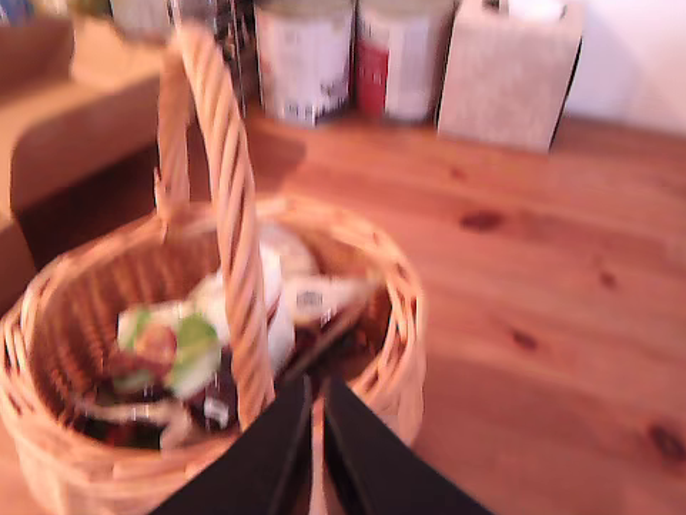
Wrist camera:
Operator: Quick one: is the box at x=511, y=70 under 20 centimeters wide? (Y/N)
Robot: Y
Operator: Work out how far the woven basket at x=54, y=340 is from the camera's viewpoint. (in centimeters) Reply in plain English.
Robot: Looking through the camera, the woven basket at x=54, y=340 is about 34.8 centimeters away.
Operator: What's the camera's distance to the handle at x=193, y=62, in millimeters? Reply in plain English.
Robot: The estimated depth of the handle at x=193, y=62 from the camera is 228 millimeters.
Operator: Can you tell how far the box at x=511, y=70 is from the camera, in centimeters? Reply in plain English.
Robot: From the viewpoint of this photo, the box at x=511, y=70 is 59.1 centimeters away.
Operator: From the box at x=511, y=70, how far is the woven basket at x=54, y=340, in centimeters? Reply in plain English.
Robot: In the real scene, the box at x=511, y=70 and the woven basket at x=54, y=340 are separated by 45.7 centimeters, point to point.
